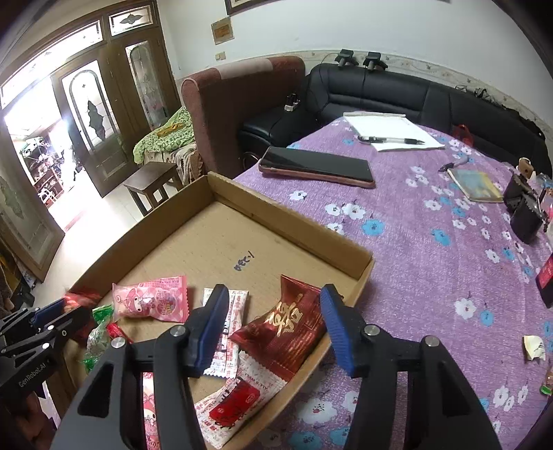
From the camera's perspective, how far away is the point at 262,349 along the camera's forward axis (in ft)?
0.41

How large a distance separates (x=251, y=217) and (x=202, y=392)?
175mm

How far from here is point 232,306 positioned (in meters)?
0.15

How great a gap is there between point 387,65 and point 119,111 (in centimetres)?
292.9

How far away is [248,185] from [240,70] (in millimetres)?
1123

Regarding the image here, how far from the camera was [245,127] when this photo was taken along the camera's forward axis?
3.727 feet

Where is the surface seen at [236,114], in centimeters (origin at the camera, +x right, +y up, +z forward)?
(-22.7, 70.3, 110.6)

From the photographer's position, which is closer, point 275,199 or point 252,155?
point 275,199

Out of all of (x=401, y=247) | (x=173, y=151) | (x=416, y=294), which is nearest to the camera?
(x=416, y=294)

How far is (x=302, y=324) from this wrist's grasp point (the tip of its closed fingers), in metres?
0.03

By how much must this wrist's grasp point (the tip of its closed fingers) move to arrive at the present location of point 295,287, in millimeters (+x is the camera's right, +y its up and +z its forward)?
(14, -4, 27)

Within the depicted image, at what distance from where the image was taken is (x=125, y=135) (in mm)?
2068

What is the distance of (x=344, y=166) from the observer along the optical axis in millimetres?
279

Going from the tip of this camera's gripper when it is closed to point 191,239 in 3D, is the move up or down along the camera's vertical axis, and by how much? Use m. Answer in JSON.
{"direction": "up", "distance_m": 0.029}

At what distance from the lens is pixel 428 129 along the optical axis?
0.38 meters

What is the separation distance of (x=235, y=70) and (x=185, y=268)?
48.22 inches

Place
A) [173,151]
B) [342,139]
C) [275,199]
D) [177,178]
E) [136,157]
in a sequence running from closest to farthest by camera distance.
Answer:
[275,199]
[342,139]
[177,178]
[173,151]
[136,157]

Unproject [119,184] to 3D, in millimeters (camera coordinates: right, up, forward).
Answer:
(-2110, 656, 2248)

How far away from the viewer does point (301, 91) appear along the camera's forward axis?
4.156 ft

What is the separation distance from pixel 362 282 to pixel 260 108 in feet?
4.48

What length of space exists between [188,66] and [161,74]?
437 mm

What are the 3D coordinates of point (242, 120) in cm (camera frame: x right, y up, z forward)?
(-19.9, 68.5, 116.1)

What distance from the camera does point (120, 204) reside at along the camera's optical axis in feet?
6.05

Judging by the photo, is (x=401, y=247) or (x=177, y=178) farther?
(x=177, y=178)

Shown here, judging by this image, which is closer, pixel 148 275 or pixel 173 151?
pixel 148 275

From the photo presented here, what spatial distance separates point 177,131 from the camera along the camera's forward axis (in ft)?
5.73

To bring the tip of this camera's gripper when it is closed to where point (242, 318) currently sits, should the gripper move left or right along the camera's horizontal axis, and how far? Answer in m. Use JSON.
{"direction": "left", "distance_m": 0.026}
